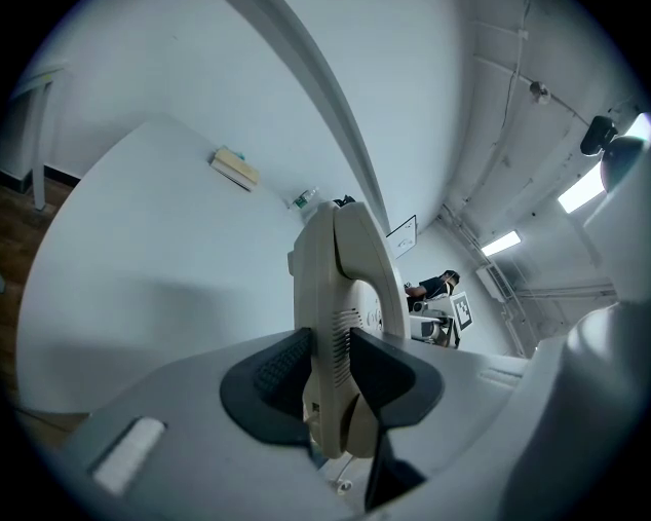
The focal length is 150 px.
* **viewer distance to the surface at (x=278, y=302):** 398 mm
* **lens-to-handset at (x=342, y=306) distance:** 112 mm
* **spatial distance the surface at (x=299, y=181) to the handset at (x=342, y=306):** 1320 mm
* **the surface at (x=299, y=181) distance from viewpoint:** 1207 mm
